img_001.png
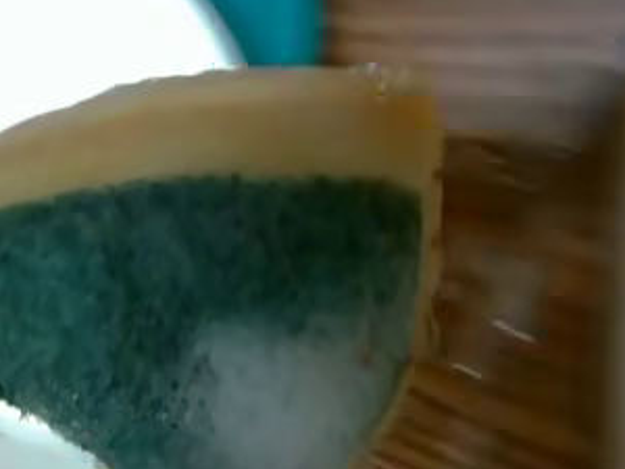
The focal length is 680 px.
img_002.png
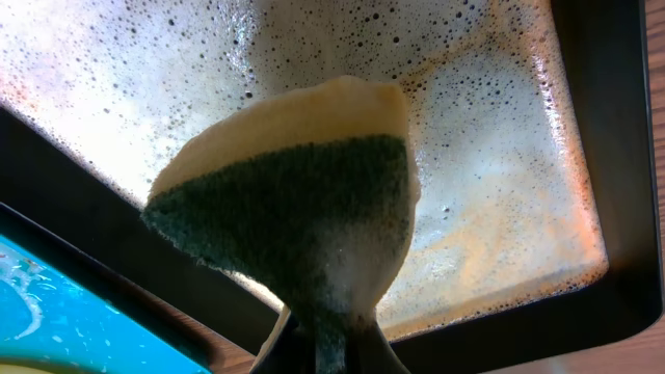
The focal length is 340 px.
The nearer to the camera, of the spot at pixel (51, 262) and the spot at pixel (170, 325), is the spot at pixel (51, 262).
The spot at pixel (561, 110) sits 0.12m from the camera.
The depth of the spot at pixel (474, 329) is 0.20m.
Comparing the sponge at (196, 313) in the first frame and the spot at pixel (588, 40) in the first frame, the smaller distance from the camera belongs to the sponge at (196, 313) in the first frame.
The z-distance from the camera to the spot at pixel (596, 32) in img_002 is 0.09m.
